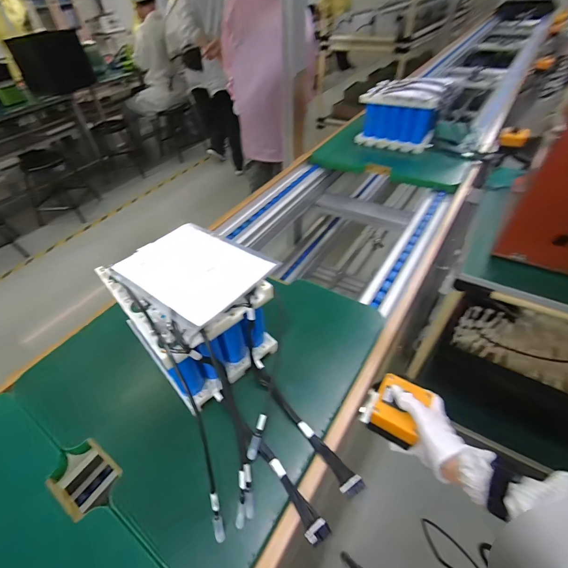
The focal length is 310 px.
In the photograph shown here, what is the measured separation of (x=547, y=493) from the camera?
0.329m

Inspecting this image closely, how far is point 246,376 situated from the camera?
49.2 centimetres

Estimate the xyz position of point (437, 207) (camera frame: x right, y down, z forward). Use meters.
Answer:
(0.409, -0.206, 0.868)

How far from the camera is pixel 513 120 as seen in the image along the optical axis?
1.905 meters

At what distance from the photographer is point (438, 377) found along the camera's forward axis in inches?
44.40

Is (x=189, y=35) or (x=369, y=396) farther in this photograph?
(x=189, y=35)

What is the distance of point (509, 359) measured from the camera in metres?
0.923

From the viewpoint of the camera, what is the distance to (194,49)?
2.193 meters

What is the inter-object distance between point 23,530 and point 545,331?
1326mm

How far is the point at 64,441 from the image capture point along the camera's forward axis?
0.466m

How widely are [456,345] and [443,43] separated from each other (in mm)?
1907

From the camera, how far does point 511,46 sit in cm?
199.8

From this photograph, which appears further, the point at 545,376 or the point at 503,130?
the point at 503,130

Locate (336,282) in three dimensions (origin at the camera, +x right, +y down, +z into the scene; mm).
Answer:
(210, -6, 1303)

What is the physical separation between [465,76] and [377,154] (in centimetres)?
116.7

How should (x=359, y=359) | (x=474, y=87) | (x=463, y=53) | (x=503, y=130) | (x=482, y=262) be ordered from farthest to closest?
(x=463, y=53) > (x=474, y=87) > (x=503, y=130) > (x=482, y=262) > (x=359, y=359)

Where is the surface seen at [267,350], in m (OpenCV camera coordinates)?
(-0.031, 0.114, 0.529)

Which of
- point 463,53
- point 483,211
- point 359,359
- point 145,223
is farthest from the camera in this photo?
point 145,223

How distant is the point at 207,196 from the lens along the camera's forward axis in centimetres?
255.2

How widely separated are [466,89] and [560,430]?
178.3 centimetres

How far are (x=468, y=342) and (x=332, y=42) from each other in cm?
189.6

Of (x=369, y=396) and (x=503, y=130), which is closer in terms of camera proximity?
(x=369, y=396)

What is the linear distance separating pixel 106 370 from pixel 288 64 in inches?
35.85
